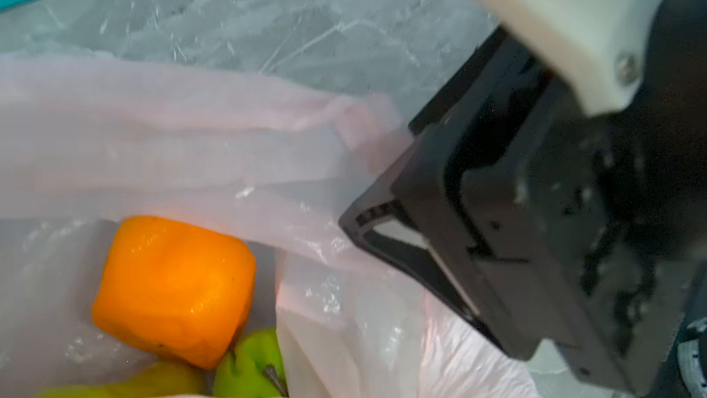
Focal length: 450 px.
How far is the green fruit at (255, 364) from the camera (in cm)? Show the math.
Actual size ~ 2.8 cm
Opposite edges: (220, 364), (283, 364)
Apparent size = 283 - 220 = 63 px
Depth = focal length * actual size / apparent size = 450 * 2.8 / 63 = 20.0 cm
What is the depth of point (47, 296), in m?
0.232
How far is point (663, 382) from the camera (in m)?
0.280
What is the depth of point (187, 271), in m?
0.184
